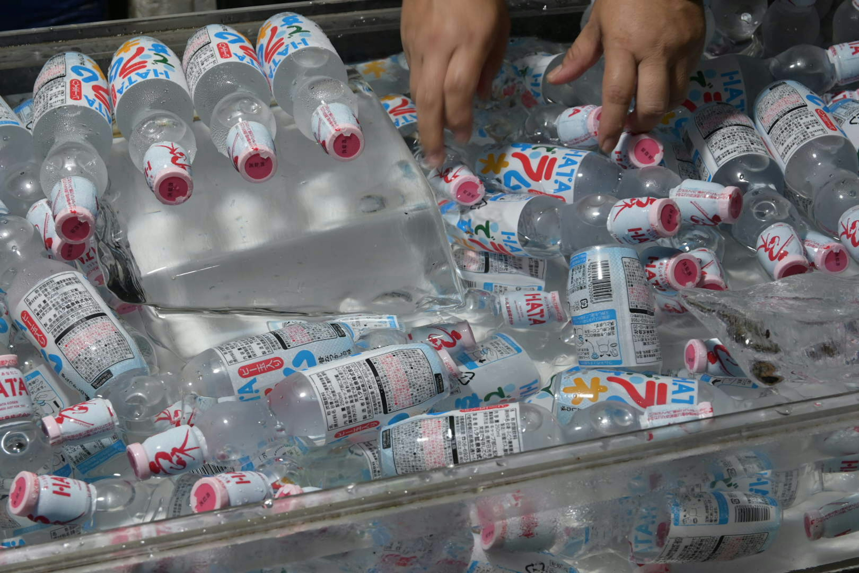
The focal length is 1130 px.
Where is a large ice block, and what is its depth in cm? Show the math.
Location: (283, 231)
Edges: (100, 236), (441, 226)
Apparent span = √((441 − 100)² + (236 − 226)²) = 341 px
Actual span ≈ 25.7 cm
Distance = focal length × actual span / apparent span = 1130 × 25.7 / 341 = 85.2 cm
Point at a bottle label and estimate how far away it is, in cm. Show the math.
Location: (623, 392)
Edges: (556, 392), (698, 393)
Apparent span = √((698 − 556)² + (393 − 392)²) = 142 px
Actual span ≈ 9.2 cm
Distance = focal length × actual span / apparent span = 1130 × 9.2 / 142 = 73.2 cm
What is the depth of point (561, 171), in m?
0.838
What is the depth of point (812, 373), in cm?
71.0
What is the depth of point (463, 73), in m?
0.801
